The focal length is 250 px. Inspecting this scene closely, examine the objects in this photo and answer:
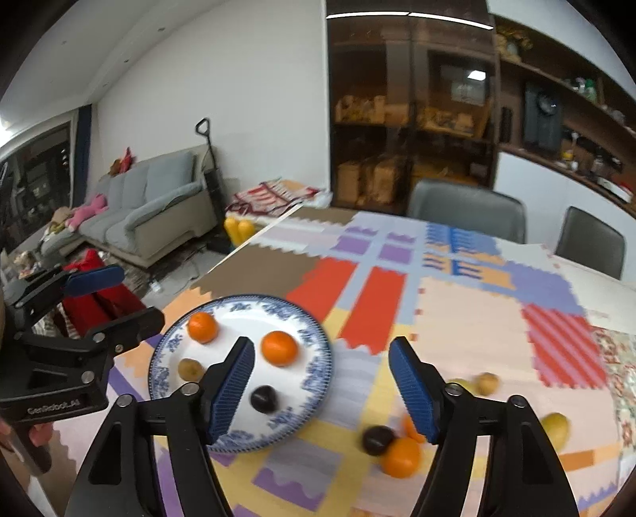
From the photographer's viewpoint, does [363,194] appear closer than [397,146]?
No

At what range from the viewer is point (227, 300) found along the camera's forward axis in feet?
1.074

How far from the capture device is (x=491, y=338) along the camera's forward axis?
0.267 metres

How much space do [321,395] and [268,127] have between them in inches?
70.06

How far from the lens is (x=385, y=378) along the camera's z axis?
0.239 metres

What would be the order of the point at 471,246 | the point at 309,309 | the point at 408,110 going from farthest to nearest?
the point at 408,110 > the point at 471,246 > the point at 309,309

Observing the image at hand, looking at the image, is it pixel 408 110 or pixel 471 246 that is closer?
pixel 471 246

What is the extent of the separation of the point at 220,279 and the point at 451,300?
1.228 feet

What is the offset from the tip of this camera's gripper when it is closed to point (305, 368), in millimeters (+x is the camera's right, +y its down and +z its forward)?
(-18, 63, 116)

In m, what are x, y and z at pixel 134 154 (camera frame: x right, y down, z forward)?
(-2.386, -1.523, 2.167)

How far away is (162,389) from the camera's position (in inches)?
8.04

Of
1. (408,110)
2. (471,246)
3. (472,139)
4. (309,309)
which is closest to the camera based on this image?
(309,309)

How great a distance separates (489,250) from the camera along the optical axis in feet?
1.525

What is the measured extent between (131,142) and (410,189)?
129.61 inches

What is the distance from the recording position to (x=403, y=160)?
1141 mm

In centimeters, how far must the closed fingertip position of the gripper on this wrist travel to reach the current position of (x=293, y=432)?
11.6

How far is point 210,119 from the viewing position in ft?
5.239

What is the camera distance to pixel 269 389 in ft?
0.678

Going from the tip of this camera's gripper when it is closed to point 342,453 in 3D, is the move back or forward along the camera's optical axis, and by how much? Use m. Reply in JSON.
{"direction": "forward", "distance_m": 0.044}

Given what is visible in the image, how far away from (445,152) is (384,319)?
1.115m

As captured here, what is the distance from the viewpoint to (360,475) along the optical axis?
15.4cm

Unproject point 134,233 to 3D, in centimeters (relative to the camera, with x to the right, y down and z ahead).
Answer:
(-129.0, -28.3, 131.0)

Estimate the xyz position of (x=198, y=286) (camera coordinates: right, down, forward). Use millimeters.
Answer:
(-204, 21, 371)

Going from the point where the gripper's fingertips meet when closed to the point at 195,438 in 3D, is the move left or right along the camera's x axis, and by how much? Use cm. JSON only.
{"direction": "left", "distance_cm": 3.7}

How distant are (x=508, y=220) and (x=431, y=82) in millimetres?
885

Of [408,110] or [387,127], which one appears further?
[387,127]

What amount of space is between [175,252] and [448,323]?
2.277 metres
